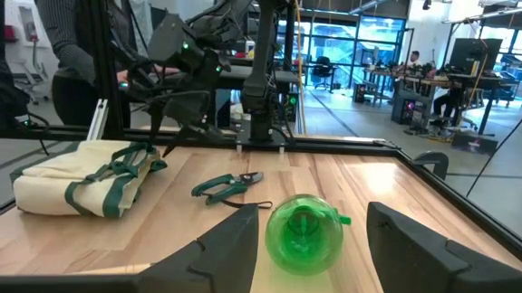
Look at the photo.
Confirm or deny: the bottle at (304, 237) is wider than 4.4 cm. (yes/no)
yes
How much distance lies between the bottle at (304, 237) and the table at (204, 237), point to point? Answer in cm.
28.9
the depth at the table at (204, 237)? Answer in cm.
7.5
